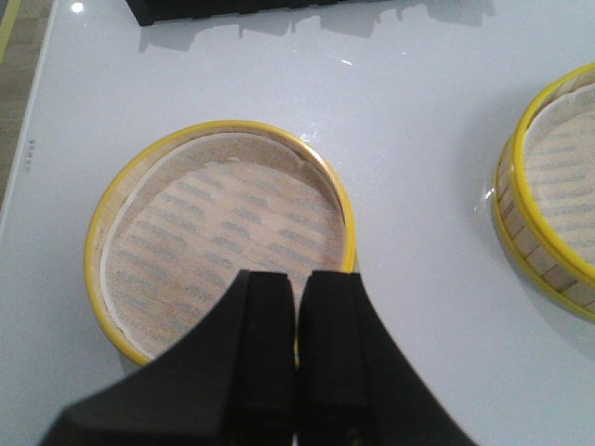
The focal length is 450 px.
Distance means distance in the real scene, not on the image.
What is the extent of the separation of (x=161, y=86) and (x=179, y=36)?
2.89 inches

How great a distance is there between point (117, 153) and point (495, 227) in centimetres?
38.2

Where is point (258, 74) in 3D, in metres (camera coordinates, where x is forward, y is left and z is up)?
(0.510, 0.044, 0.143)

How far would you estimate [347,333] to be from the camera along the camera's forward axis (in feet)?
0.29

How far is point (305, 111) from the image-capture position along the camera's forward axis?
483mm

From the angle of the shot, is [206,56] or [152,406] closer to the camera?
[152,406]

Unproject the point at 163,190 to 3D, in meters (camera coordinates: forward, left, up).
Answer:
(0.435, 0.129, 0.012)

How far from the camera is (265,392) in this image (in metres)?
0.07

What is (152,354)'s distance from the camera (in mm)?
352

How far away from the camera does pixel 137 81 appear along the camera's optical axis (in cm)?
52.6

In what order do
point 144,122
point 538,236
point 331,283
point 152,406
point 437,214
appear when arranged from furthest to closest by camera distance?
1. point 144,122
2. point 437,214
3. point 538,236
4. point 331,283
5. point 152,406

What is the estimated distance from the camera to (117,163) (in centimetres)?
48.5

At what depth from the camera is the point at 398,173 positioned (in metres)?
0.44

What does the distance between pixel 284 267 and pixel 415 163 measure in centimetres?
16.4

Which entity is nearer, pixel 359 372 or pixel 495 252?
pixel 359 372

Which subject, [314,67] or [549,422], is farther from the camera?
[314,67]

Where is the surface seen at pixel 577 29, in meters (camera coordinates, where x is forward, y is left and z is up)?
(0.481, -0.293, 0.182)

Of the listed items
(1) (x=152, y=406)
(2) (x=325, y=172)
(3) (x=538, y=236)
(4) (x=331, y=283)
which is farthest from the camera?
(2) (x=325, y=172)

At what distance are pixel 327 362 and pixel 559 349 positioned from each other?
35.2cm

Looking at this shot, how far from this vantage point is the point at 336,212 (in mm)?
385

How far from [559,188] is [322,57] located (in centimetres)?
27.4

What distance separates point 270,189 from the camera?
41.7 cm

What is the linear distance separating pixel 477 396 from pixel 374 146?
9.34 inches
